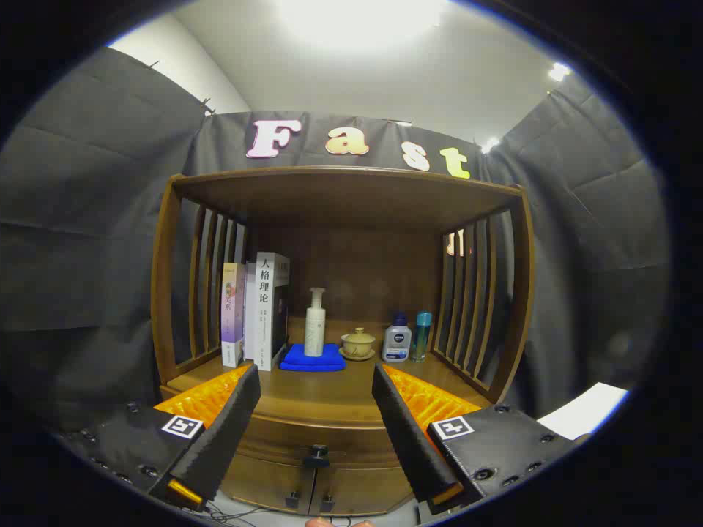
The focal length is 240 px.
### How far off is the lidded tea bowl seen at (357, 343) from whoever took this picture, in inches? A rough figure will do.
In this image, the depth of the lidded tea bowl seen at (357, 343) is roughly 20 inches.

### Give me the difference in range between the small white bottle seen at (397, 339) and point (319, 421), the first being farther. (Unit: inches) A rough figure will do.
The camera's distance to the small white bottle seen at (397, 339) is greater than its distance to point (319, 421) by 10 inches.

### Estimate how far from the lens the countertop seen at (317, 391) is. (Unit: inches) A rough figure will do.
From the lens, the countertop seen at (317, 391) is about 14 inches away.

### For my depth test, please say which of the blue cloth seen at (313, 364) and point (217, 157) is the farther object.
Comparing how far the blue cloth seen at (313, 364) and point (217, 157) are from the camera, the farther is point (217, 157).

